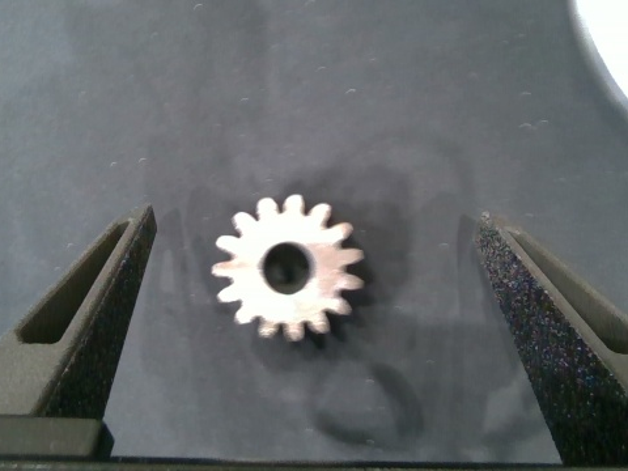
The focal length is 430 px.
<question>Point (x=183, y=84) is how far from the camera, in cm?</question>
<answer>~14.1 centimetres</answer>
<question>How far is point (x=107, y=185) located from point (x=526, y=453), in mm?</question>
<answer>~176 millimetres</answer>
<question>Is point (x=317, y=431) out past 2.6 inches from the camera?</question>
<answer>yes</answer>
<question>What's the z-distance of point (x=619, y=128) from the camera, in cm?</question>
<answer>~15.0 centimetres</answer>
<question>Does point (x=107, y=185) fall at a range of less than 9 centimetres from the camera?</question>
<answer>no</answer>
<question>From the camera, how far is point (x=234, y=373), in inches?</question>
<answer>~5.9 inches</answer>
